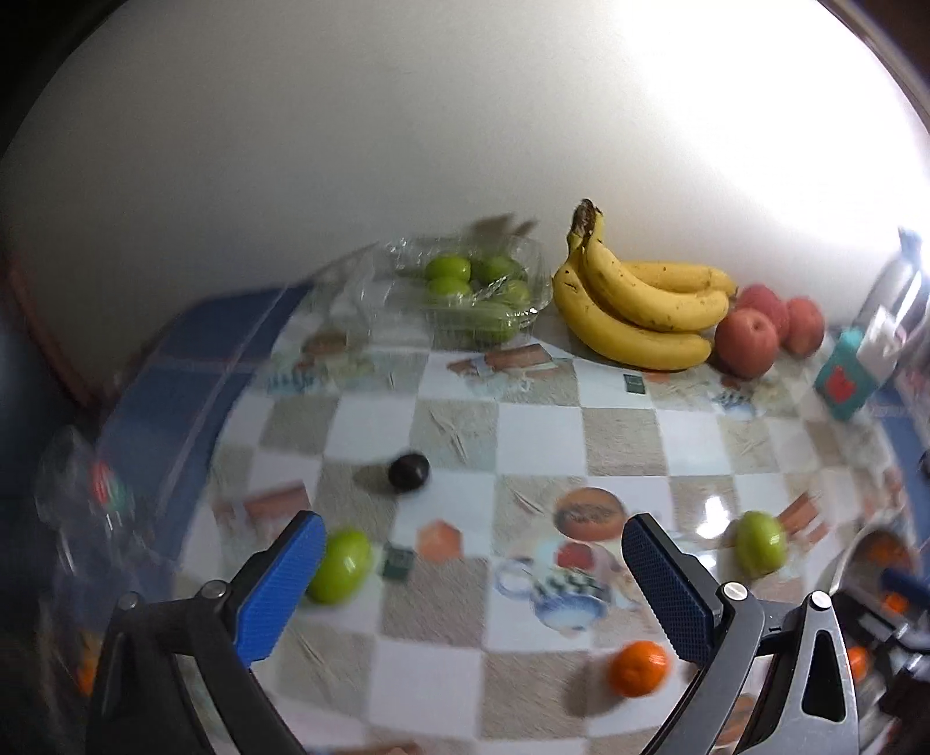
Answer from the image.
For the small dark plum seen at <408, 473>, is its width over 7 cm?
no
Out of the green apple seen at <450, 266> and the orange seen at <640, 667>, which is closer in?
the orange
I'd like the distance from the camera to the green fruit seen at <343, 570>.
about 19 cm
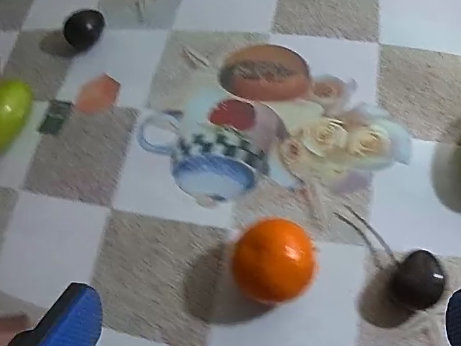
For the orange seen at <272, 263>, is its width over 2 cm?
yes
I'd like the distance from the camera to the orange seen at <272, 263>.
about 16 cm
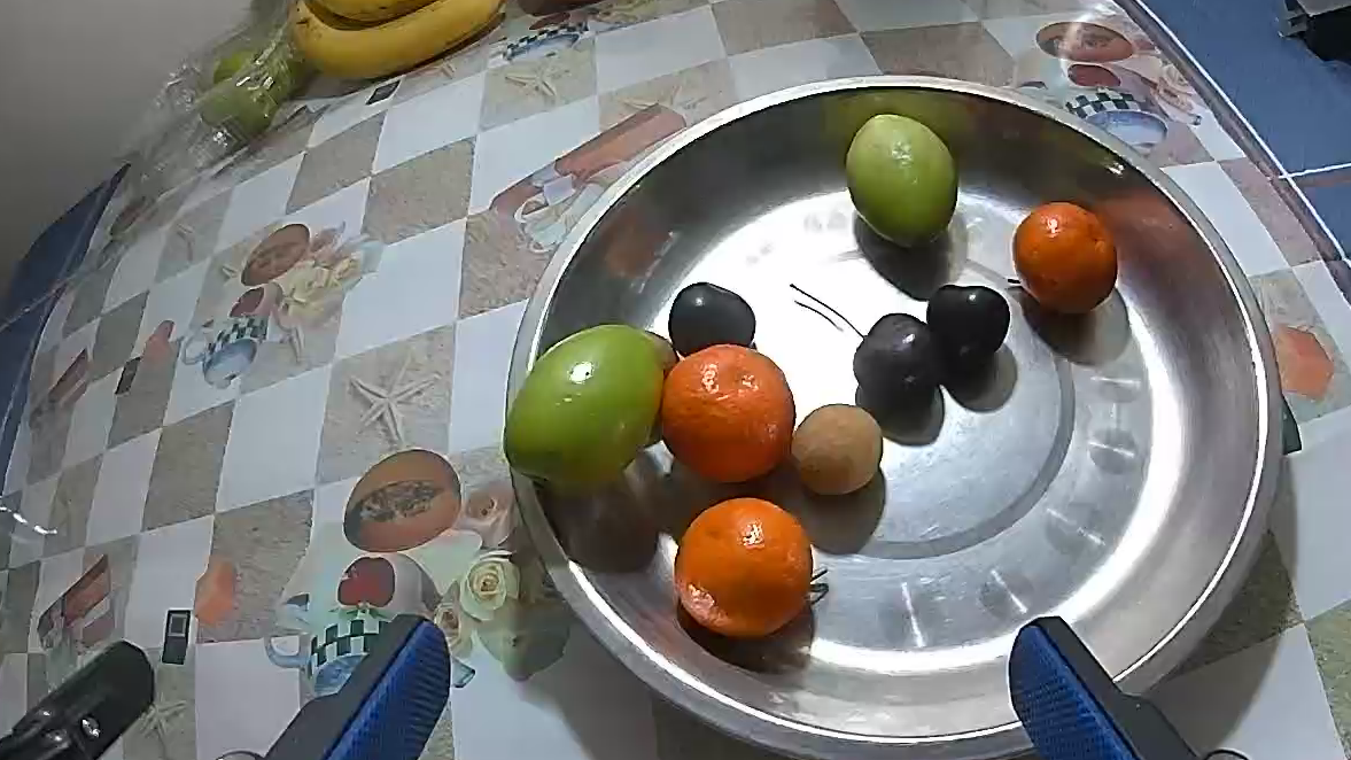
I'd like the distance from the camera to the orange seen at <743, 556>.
about 17 cm
